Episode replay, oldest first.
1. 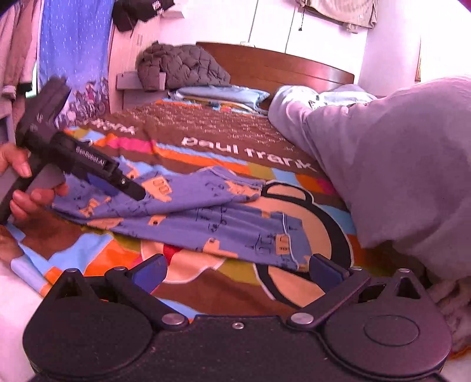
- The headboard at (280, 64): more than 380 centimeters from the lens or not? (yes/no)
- No.
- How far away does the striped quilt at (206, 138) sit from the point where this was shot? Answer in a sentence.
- The z-distance from the camera to the striped quilt at (206, 138) is 70.1 centimeters.
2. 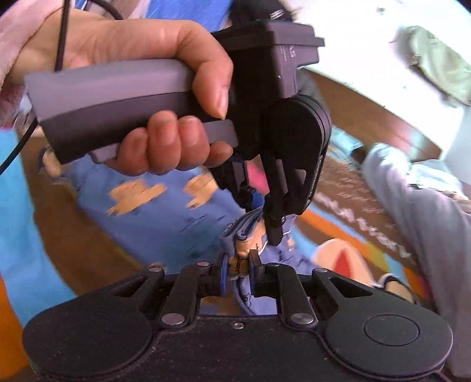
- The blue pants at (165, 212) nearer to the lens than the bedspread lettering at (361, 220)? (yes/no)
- Yes.
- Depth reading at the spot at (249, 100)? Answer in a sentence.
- The estimated depth of the spot at (249, 100) from the camera is 12.2 centimeters.
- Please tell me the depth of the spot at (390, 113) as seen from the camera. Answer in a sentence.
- As far as I can tell, the spot at (390, 113) is 142.1 centimeters from the camera.
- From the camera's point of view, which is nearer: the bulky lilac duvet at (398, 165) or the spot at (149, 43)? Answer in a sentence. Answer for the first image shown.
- Between the spot at (149, 43) and the bulky lilac duvet at (398, 165), the nearer to the camera turns out to be the bulky lilac duvet at (398, 165).
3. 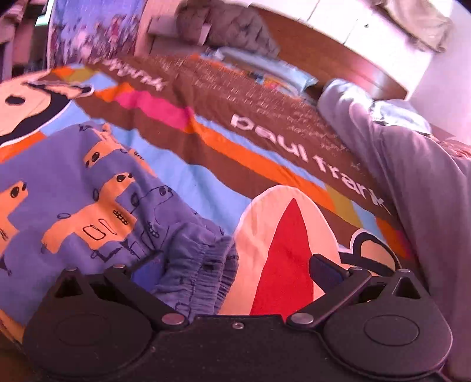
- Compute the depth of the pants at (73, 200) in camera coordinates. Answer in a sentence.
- As far as I can tell, the pants at (73, 200) are 13.4 centimeters from the camera.
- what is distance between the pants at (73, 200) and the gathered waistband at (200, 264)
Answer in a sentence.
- The 3D distance between the pants at (73, 200) and the gathered waistband at (200, 264) comes to 10.8 centimeters.
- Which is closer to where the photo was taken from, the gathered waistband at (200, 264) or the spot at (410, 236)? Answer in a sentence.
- Looking at the gathered waistband at (200, 264) and the spot at (410, 236), what sits nearer the lens is the gathered waistband at (200, 264).
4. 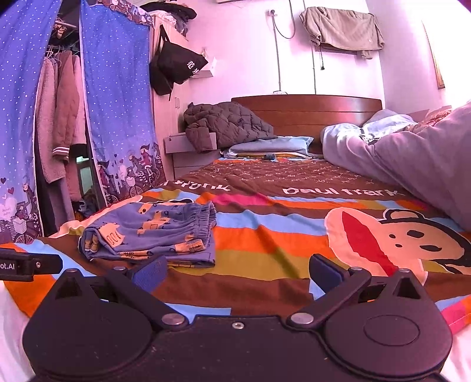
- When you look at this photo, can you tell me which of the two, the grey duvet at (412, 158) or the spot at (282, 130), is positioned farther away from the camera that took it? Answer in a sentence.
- Of the grey duvet at (412, 158) and the spot at (282, 130), the one sitting further away is the spot at (282, 130).
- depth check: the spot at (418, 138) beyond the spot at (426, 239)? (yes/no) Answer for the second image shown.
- Yes.
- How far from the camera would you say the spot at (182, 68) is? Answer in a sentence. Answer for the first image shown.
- The image puts the spot at (182, 68) at a depth of 135.8 centimeters.
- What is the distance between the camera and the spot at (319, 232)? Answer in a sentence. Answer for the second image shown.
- The z-distance from the camera to the spot at (319, 232) is 39.0 centimeters.
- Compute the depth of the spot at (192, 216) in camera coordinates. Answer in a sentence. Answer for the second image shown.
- The depth at the spot at (192, 216) is 26.0 centimeters.
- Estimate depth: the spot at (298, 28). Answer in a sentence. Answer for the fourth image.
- From the lens, the spot at (298, 28) is about 163.5 centimeters away.
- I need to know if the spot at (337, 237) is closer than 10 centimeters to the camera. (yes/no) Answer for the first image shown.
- No.
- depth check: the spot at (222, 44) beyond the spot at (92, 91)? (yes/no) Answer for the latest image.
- Yes.
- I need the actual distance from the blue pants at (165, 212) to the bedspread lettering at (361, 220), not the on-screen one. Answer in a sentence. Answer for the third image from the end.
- A straight line from the blue pants at (165, 212) to the bedspread lettering at (361, 220) would be 51.7 centimeters long.
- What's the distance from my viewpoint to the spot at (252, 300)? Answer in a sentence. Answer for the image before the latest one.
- The image puts the spot at (252, 300) at a depth of 16.2 centimeters.
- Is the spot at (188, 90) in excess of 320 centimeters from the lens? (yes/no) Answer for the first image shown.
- No.
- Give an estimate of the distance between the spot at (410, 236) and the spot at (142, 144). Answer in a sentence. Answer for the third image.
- The actual distance between the spot at (410, 236) and the spot at (142, 144) is close to 50.0 centimeters.
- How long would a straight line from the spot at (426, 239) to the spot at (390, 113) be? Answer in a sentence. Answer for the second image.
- The segment joining the spot at (426, 239) and the spot at (390, 113) has a length of 150.0 centimeters.
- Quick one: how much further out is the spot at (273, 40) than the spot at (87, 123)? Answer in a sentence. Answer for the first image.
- How much farther the spot at (273, 40) is than the spot at (87, 123) from the camera: 95.8 centimeters.
